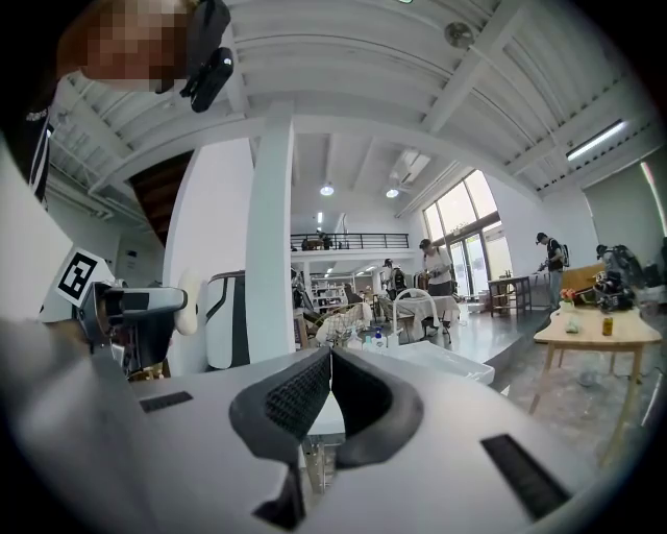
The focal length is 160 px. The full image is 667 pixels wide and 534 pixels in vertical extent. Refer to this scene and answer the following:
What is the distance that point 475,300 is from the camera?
3.890m

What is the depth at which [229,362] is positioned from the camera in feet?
3.271

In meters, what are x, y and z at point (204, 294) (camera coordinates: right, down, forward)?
(-1.180, 0.230, 1.202)

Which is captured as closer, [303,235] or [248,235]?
[248,235]

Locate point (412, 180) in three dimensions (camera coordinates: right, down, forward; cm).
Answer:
(304.0, -341.6, 521.9)

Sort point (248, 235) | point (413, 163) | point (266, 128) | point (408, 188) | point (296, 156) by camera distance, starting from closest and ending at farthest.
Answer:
point (248, 235), point (266, 128), point (413, 163), point (296, 156), point (408, 188)

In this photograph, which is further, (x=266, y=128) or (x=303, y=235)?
(x=303, y=235)

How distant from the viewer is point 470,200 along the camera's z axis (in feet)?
12.812

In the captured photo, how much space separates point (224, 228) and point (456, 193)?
671.6 centimetres

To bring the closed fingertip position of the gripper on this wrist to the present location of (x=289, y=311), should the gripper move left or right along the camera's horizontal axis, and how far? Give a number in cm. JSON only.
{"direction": "left", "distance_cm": 23.0}

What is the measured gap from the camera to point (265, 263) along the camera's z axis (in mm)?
746

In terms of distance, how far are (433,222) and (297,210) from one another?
561.4 cm

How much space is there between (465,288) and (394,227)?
370.6cm

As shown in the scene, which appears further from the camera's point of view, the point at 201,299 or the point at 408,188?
the point at 408,188

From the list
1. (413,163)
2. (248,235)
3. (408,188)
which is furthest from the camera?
(408,188)

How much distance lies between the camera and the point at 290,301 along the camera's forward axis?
87.5cm

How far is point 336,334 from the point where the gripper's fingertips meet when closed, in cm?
116.1

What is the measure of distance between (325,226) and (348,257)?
1.590 m

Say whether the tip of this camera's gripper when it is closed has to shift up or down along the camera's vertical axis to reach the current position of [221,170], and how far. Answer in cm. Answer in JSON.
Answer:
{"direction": "up", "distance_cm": 133.2}

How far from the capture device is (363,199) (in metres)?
6.470

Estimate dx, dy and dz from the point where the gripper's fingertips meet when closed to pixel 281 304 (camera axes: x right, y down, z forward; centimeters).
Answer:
(-24.1, 11.4, 62.5)

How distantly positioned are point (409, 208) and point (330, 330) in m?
6.612

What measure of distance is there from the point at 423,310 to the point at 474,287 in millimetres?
4284

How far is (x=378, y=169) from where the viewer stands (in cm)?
539.5

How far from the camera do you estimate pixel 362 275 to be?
6837 millimetres

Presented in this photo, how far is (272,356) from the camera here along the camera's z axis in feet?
2.246

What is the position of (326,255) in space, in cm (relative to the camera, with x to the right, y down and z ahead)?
(-25.8, -57.6, 617.8)
